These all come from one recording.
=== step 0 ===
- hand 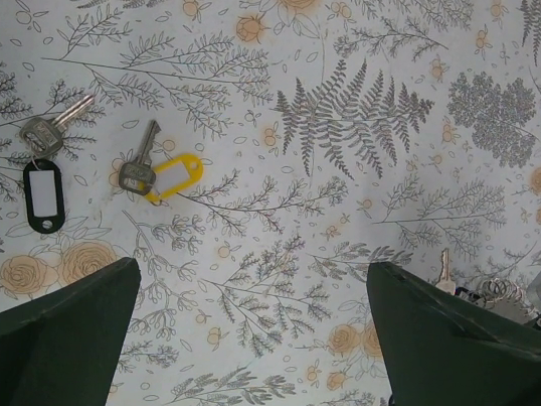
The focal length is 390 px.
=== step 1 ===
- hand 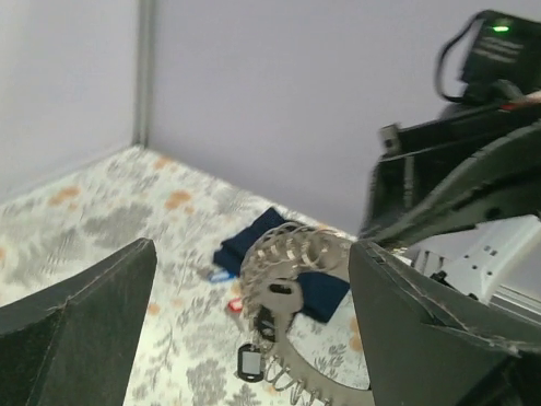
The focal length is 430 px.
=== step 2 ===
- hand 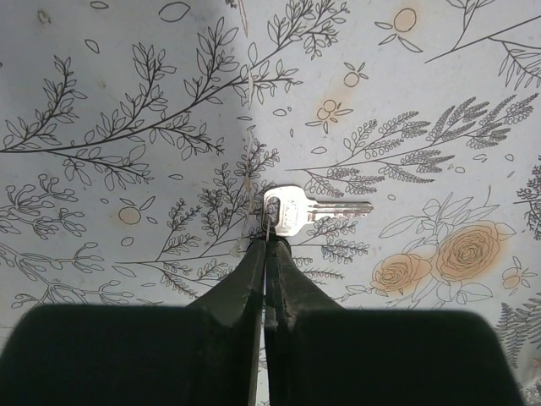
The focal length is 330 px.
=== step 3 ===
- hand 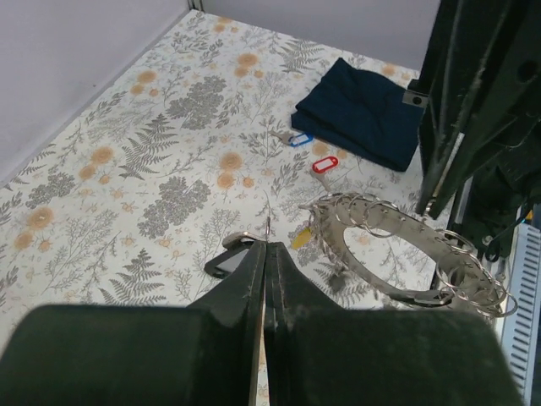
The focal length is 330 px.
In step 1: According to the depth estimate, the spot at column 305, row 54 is 830 mm from the camera.
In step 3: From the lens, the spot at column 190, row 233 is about 511 mm away.
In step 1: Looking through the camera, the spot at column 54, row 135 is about 850 mm away.
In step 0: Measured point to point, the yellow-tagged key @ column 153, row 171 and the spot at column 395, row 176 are 211 mm apart.
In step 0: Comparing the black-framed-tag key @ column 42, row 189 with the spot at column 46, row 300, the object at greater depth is the black-framed-tag key @ column 42, row 189.
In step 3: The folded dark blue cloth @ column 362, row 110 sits 596 mm from the camera.
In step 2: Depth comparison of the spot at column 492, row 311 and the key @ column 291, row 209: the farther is the spot at column 492, row 311.
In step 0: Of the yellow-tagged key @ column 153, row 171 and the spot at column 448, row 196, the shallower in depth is the yellow-tagged key @ column 153, row 171.
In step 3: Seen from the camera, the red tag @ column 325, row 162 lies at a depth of 569 mm.
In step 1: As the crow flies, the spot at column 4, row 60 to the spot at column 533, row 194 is 787 mm.
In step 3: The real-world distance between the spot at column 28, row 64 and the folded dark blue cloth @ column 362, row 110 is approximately 587 mm.
